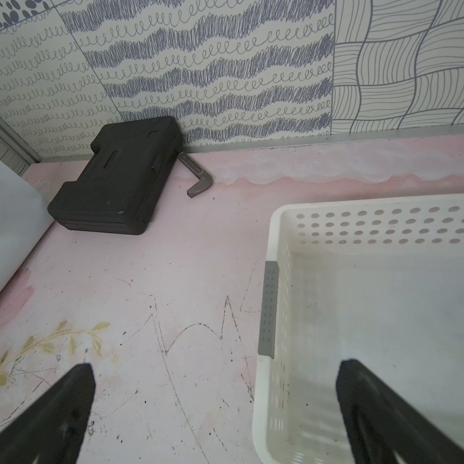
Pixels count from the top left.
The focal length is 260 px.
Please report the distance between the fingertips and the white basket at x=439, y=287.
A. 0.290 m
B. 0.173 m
A
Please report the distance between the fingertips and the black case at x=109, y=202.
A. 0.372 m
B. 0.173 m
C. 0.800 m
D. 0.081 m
A
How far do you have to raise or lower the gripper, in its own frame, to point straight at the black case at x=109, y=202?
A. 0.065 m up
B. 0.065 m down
B
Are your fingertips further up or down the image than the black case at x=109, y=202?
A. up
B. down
B
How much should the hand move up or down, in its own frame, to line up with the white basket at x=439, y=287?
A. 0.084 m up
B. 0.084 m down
B
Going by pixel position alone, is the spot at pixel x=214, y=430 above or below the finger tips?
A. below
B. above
A
